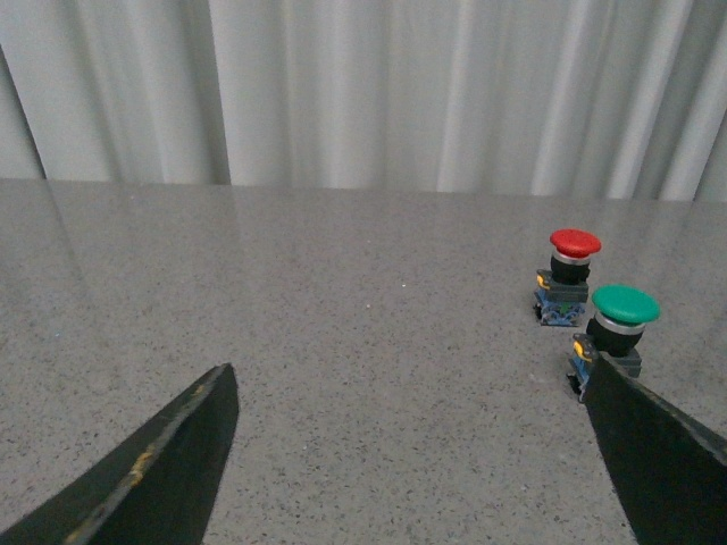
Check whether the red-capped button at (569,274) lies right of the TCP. Yep
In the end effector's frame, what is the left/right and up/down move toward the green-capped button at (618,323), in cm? Move the gripper 14.7 cm right and 9.1 cm down.
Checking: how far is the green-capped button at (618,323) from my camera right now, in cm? That's 27.4 cm.
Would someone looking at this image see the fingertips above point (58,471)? Yep.
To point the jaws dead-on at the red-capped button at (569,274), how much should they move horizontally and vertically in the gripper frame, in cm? To center the red-capped button at (569,274) on the tool axis, the gripper moves 15.6 cm right and 10.7 cm down.
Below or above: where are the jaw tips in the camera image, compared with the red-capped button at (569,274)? The jaw tips appear below the red-capped button at (569,274) in the camera image.
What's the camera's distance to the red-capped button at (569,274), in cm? Its depth is about 36.0 cm.
